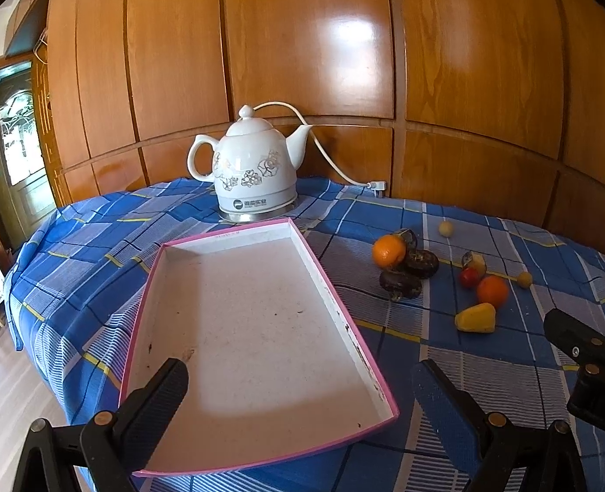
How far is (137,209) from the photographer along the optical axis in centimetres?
60.8

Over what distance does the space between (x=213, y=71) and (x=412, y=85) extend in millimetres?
457

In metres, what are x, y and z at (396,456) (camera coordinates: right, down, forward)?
(0.064, 0.136, 0.129)

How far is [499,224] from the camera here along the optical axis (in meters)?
0.42

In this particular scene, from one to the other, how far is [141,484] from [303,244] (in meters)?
0.29

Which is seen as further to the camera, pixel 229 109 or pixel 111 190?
pixel 111 190

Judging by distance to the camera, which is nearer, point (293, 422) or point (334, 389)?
point (293, 422)

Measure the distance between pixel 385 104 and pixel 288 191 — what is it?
0.887 feet

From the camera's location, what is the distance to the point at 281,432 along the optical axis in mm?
151

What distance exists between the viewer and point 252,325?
0.24m

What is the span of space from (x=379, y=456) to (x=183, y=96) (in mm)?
812

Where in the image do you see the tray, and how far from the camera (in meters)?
[348, 322], 0.207 meters

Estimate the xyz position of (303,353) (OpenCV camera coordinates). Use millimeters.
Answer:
(1, 89, 212)

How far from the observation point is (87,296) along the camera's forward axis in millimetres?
295

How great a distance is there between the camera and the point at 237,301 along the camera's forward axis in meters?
0.27

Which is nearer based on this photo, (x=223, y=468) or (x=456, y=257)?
(x=223, y=468)

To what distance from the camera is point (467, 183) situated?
0.48m

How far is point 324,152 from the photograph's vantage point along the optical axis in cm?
47.9
